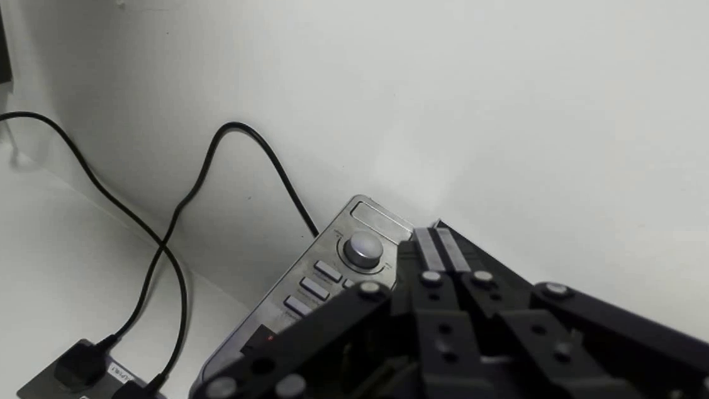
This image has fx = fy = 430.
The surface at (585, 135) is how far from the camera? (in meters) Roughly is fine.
0.34m
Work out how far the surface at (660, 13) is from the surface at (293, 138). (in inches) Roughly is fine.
12in
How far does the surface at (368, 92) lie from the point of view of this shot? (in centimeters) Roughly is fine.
39cm
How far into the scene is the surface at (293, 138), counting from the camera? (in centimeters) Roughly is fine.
45cm
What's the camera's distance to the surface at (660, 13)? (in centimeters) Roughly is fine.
28cm
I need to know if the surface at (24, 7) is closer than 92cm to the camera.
Yes
